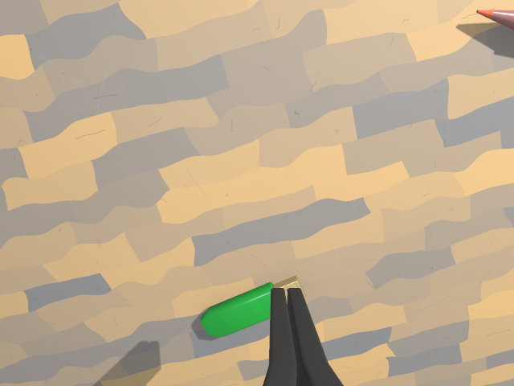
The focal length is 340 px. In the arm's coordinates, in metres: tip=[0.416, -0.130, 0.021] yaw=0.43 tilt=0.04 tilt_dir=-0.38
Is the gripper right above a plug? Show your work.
Plug: at (243, 309)
Going straight down, the gripper lands at: (270, 230)
Offset right in the picture: about -0.012 m
Offset up in the picture: about -0.036 m
Picture right, in the arm's axes = (cos(yaw), sin(yaw)) = (cos(0.43), sin(0.43)) = (0.909, 0.417)
Picture up, in the arm's axes = (-sin(yaw), cos(yaw)) = (-0.417, 0.909)
Move = offset right * picture right + offset up * picture up = -0.012 * (0.909, 0.417) + (-0.036) * (-0.417, 0.909) = (0.004, -0.038) m
Target = tip + move = (0.416, -0.130) + (0.004, -0.038) = (0.420, -0.168) m
Length of the move = sqrt(0.004^2 + (-0.038)^2) = 0.038 m
Lined up (within 0.02 m)? 0.038 >= 0.02, so no
